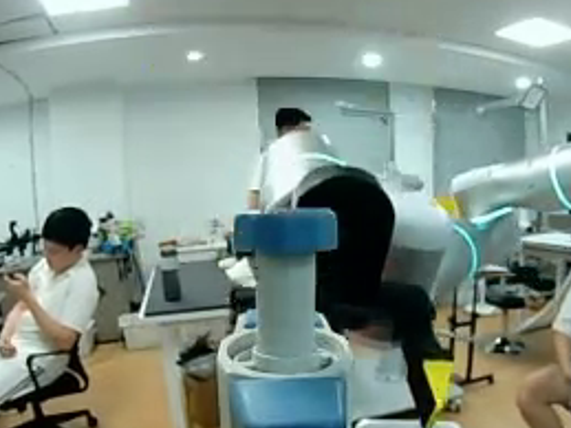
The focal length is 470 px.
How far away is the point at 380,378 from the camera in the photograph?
98.09 inches

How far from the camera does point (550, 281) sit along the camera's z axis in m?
4.028

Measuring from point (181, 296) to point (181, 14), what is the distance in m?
2.485

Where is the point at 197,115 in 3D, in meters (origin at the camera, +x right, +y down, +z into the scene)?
(-0.989, -1.144, 5.226)

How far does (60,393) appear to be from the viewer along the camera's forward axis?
1893 mm

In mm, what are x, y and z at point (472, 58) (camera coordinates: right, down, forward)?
(1954, -1730, 4536)

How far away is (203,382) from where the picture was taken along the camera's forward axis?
220.5cm

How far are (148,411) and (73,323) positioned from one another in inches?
32.77

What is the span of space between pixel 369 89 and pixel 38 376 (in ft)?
16.860

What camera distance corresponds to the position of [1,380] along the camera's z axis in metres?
1.670

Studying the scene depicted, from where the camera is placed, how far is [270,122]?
547.2 centimetres

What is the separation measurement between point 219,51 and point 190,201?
1.790 meters

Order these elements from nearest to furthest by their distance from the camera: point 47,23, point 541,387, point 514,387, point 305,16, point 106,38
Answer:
1. point 541,387
2. point 514,387
3. point 47,23
4. point 106,38
5. point 305,16

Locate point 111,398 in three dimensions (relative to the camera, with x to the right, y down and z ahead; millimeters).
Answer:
(-1094, 1110, 2603)

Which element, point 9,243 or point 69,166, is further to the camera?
point 69,166

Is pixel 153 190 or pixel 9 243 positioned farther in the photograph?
pixel 153 190

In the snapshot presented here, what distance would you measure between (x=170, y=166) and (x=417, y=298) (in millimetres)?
5065

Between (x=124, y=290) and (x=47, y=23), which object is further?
(x=124, y=290)

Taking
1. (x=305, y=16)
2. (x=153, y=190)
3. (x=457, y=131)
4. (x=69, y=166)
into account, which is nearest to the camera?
(x=305, y=16)

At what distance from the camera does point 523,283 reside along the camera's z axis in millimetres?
3365

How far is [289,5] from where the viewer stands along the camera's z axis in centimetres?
346.5

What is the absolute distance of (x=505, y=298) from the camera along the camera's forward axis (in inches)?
129.80

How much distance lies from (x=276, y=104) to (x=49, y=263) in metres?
3.914
